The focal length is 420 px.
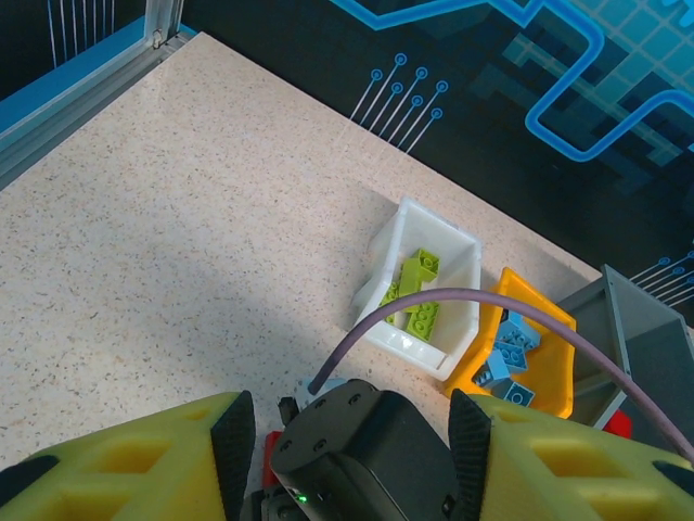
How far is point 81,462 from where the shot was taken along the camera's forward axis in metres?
0.061

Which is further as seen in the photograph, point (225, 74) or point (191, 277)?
point (225, 74)

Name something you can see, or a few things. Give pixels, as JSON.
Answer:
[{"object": "purple cable", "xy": [455, 297]}]

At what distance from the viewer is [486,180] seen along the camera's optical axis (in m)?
0.724

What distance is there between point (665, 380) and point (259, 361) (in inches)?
21.47

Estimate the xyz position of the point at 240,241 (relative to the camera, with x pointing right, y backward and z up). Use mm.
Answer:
(-118, -468, 20)

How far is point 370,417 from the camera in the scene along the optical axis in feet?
0.559

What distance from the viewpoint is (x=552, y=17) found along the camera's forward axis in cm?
53.9

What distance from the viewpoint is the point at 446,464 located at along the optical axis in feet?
0.575

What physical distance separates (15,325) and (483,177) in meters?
0.660

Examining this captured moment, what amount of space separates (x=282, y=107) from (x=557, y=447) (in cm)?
63.2

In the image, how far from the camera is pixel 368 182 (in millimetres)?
626

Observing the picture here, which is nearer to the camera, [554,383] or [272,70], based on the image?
[554,383]

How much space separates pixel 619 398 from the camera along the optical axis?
0.458 metres

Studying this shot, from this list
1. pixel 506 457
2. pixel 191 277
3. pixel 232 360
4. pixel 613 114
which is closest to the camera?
pixel 506 457

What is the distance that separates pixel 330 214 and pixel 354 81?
24.1cm

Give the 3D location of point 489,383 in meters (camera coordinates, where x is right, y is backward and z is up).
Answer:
(0.156, -0.460, -0.135)

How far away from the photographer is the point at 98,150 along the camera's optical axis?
0.448 meters
